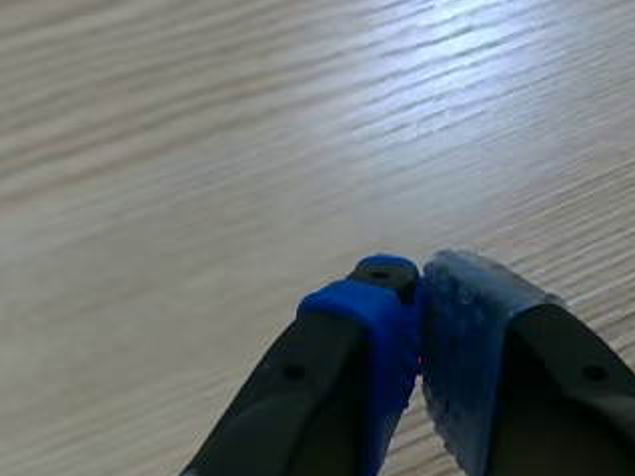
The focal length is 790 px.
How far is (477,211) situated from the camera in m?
0.17

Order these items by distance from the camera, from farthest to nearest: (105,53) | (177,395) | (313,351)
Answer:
(105,53), (177,395), (313,351)

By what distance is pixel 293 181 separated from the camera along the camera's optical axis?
17.1 cm

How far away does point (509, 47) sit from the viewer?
0.18 m

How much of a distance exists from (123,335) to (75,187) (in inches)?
1.33

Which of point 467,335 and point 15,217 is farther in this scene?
point 15,217

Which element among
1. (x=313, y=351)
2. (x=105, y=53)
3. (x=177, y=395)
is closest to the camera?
(x=313, y=351)

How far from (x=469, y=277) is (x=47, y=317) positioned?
93 millimetres

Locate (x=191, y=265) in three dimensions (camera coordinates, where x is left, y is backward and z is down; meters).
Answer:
(0.026, -0.166, 0.006)

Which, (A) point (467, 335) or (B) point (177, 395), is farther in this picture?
(B) point (177, 395)

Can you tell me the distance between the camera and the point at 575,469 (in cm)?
8.3

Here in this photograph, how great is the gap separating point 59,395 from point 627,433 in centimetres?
11.7

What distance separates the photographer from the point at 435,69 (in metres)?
0.18

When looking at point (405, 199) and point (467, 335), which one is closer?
point (467, 335)

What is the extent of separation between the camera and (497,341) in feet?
0.32

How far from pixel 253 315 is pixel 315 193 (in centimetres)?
3.0

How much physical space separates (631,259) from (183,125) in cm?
10.2

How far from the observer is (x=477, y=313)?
103mm

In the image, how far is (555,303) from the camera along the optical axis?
0.10 metres

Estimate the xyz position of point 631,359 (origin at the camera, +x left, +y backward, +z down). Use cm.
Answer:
(-6.6, -16.2, 2.6)

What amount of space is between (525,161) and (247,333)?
0.07 metres

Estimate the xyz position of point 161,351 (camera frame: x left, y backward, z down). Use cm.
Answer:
(3.1, -16.1, 2.3)

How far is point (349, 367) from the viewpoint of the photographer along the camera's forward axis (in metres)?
0.09
